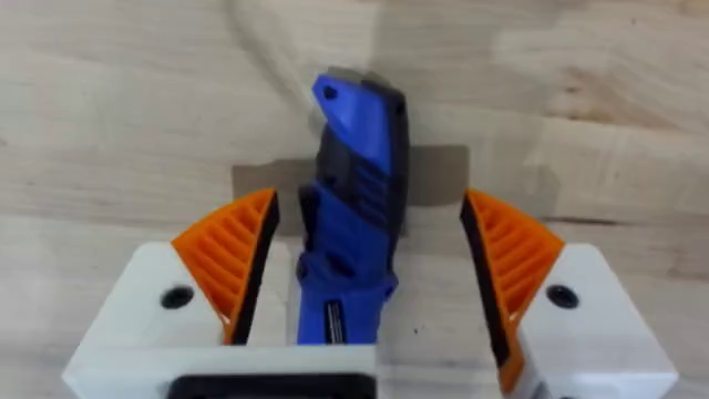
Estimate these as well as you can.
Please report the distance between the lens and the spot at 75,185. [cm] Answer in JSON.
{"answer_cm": 23.3}
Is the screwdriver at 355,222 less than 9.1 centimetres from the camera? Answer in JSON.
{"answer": false}
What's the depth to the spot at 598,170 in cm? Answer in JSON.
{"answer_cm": 24.1}
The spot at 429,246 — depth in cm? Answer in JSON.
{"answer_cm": 25.4}
